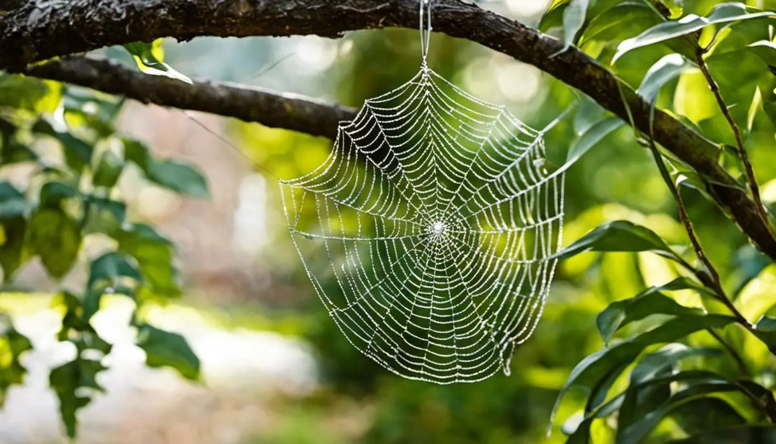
Q1. Is the tree branch at 200,96 more than 0.012m in width? Format: JSON
A1. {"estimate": true}

Q2. In this image, which is closer: the leaf stem at 696,244 or the tree branch at 200,96? Format: JSON
A2. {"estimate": "leaf stem"}

Q3. What is the true 3D distance from the leaf stem at 696,244 to the tree branch at 200,96? Answer in meters. No need to be exact. Format: JSON
A3. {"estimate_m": 0.42}

